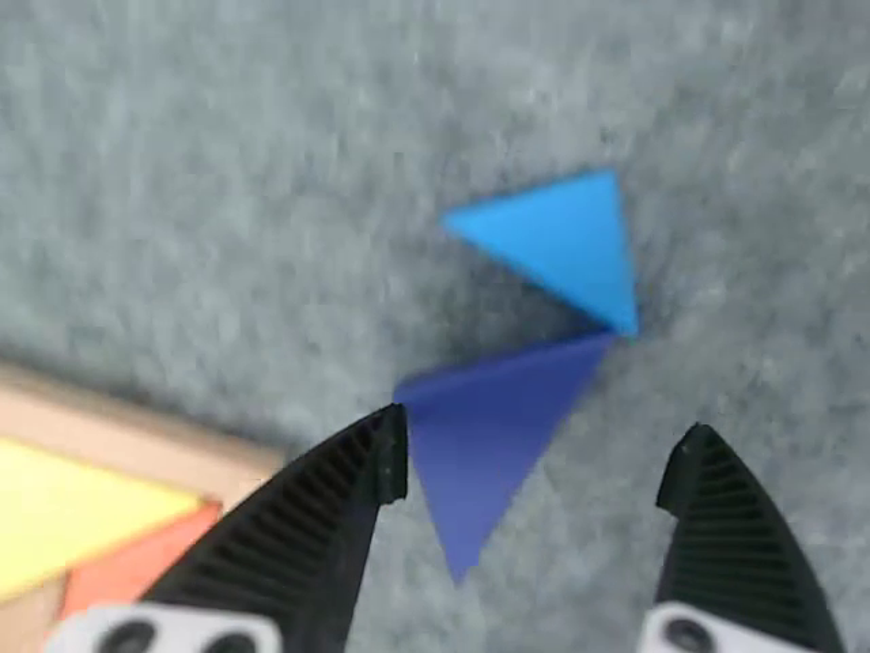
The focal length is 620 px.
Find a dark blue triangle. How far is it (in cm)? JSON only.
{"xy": [484, 421], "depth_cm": 13.2}
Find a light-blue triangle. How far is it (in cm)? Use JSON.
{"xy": [558, 231], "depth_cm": 12.5}
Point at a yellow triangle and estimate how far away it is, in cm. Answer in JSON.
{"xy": [68, 510], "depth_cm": 13.2}
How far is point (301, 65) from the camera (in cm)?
12.1
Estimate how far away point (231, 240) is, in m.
0.129
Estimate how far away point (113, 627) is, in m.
0.070
